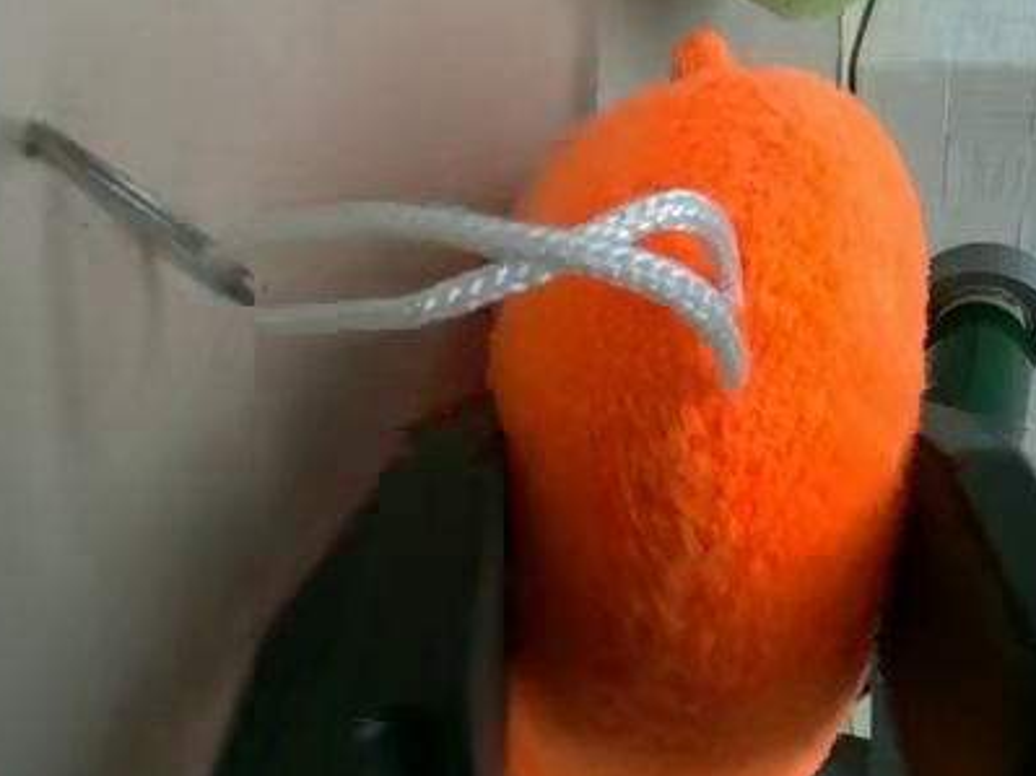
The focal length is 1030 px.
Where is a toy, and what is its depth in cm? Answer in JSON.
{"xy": [704, 530], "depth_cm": 7.3}
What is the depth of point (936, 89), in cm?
31.6
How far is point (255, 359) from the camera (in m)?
0.09
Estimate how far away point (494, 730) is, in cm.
7.7
